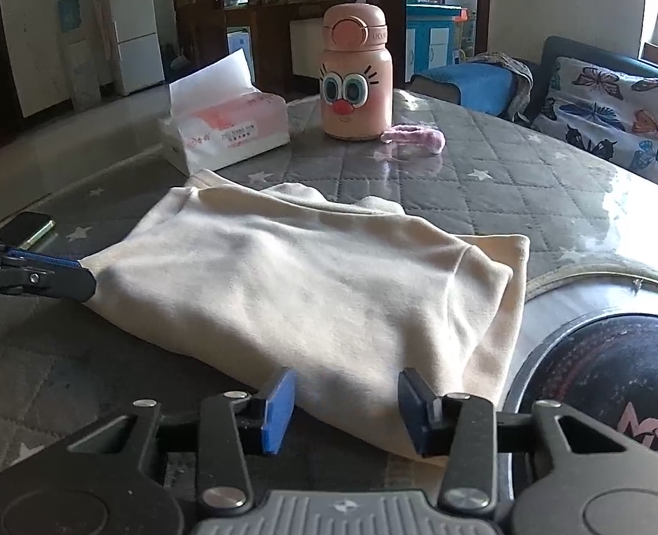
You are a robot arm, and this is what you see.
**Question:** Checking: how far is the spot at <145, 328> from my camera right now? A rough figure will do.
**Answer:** about 9 in

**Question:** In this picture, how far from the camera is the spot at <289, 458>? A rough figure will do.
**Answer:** about 7 in

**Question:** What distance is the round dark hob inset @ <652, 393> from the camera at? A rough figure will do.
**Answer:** about 7 in

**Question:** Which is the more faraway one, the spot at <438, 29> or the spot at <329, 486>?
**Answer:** the spot at <438, 29>

